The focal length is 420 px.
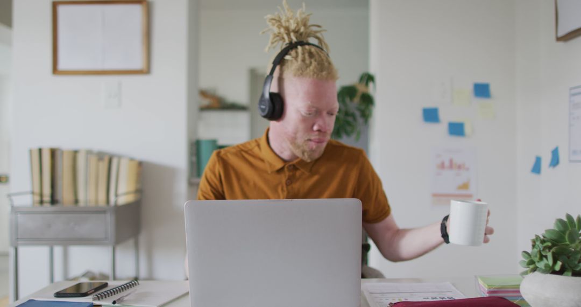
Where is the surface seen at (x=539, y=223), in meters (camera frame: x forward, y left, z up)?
(2.17, -1.30, -0.36)

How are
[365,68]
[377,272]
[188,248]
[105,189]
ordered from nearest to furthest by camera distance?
[188,248], [377,272], [105,189], [365,68]

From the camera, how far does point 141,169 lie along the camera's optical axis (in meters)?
2.38

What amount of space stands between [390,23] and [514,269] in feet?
5.21

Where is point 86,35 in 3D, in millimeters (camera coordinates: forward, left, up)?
(2381, 1161, 670)

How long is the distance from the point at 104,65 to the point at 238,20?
3006mm

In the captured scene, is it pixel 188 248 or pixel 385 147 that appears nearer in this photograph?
pixel 188 248

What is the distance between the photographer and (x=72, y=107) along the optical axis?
94.0 inches

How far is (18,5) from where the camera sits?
2.35 meters

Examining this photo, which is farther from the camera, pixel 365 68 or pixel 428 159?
pixel 365 68

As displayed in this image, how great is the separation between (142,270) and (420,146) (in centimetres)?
175

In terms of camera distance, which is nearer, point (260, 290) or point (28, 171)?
point (260, 290)

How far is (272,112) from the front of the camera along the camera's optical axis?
1.30 meters

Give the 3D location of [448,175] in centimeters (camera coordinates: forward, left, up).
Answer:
(240, -91, -13)

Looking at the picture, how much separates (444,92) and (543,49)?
52cm

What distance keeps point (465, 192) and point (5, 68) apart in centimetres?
490

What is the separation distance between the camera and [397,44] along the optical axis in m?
2.42

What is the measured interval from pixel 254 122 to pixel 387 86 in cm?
320

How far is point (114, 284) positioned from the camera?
107cm

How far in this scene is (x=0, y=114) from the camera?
475cm

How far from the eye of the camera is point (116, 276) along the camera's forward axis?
2383 millimetres

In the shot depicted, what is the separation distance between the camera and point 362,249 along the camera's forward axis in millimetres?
1305

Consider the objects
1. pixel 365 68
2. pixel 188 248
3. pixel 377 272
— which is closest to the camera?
pixel 188 248
